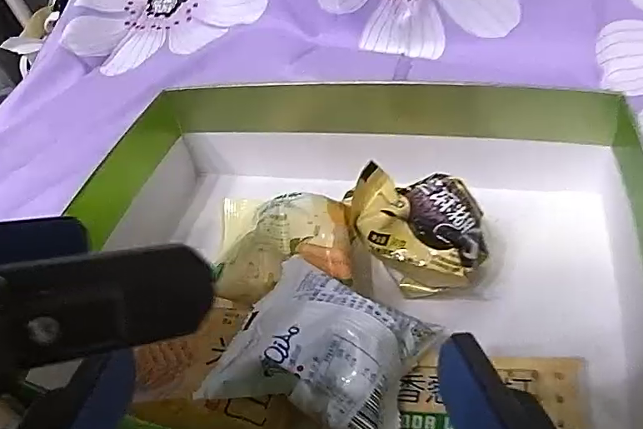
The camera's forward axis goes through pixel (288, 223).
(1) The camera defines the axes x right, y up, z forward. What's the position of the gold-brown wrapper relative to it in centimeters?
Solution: (5.6, -0.6, 21.4)
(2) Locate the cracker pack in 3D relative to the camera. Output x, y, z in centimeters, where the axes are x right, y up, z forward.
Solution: (10.5, -7.2, 17.4)
